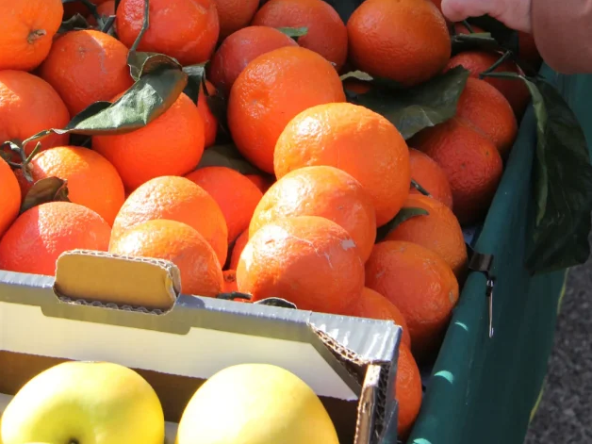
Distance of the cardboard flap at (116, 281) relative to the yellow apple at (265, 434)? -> 107 millimetres
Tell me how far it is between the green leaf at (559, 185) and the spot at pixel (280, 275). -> 361 millimetres
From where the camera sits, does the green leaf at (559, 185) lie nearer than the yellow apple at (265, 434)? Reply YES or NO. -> NO
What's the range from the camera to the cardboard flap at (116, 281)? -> 743 millimetres
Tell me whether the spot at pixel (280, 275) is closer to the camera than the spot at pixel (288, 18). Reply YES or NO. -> YES
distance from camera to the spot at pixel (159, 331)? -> 746 millimetres
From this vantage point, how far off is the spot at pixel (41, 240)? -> 850 millimetres
